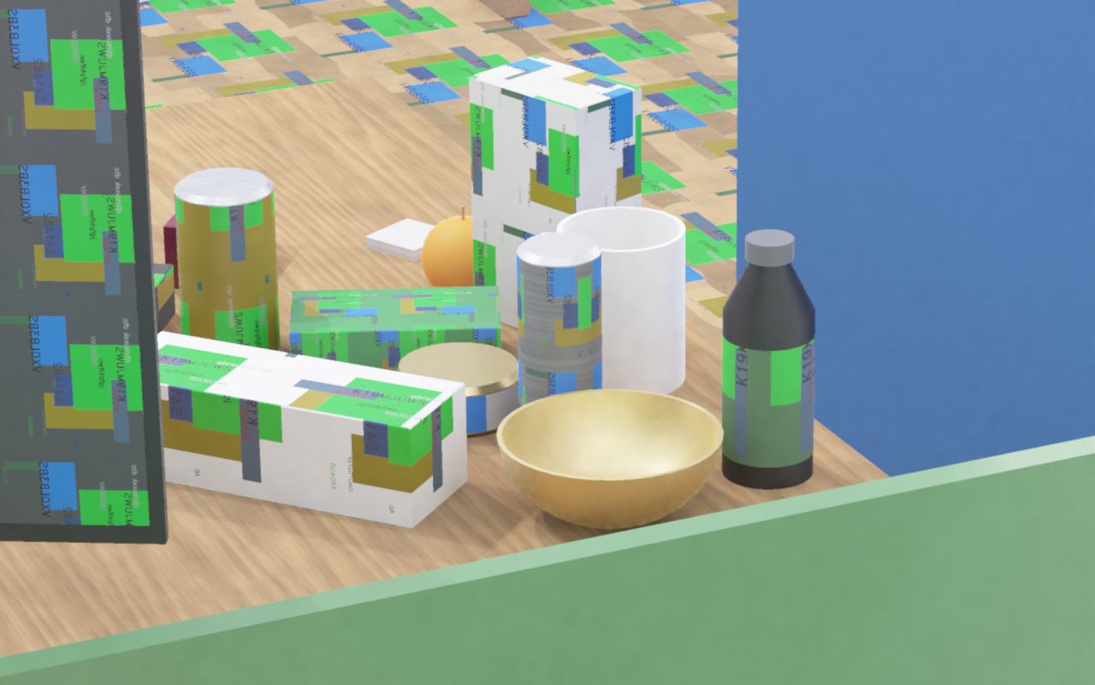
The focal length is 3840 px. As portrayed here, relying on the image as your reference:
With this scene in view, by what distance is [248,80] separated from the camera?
569.4cm

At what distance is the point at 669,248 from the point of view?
2.487 meters

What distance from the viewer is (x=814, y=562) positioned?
206.2cm

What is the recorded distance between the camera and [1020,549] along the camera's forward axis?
6.944 feet

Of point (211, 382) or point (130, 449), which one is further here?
point (211, 382)

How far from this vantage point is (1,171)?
6.790ft

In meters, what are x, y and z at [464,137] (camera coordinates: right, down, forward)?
(-0.117, -0.290, 5.444)

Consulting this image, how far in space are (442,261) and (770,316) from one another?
0.381m

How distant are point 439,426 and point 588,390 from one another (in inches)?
4.31

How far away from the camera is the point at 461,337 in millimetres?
2531

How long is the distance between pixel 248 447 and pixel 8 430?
0.265 metres

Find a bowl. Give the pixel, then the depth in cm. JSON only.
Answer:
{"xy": [610, 455], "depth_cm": 240.0}

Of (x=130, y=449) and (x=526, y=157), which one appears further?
(x=526, y=157)

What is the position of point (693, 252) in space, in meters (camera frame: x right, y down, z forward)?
(0.190, -0.118, 5.014)

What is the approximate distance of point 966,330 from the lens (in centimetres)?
300.0

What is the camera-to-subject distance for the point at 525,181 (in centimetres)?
258.3

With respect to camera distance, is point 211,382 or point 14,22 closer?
point 14,22

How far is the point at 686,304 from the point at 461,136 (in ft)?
2.347
